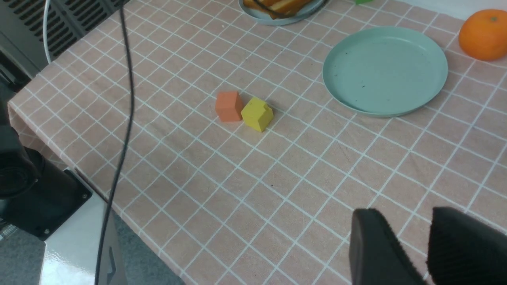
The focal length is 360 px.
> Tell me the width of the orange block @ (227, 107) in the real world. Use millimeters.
47 mm
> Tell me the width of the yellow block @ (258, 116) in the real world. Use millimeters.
45 mm
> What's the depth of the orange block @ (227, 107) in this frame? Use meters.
0.573 m
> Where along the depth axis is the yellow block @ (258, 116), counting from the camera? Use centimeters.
55.2 cm
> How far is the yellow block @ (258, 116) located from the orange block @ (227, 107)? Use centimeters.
5.5 cm
